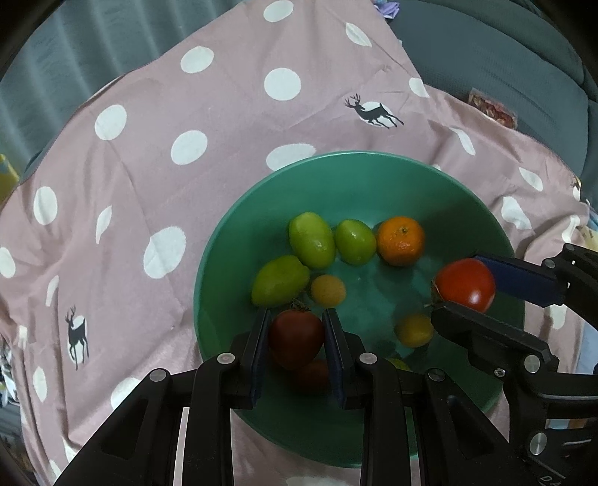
**Which is farther from the spot the photo was taken from, the dark red tomato near (295, 336) or the green bowl?**
It would be the green bowl.

**Judging by the image, how wide do you think the dark red tomato near (295, 336) is?**
Around 0.027 meters across.

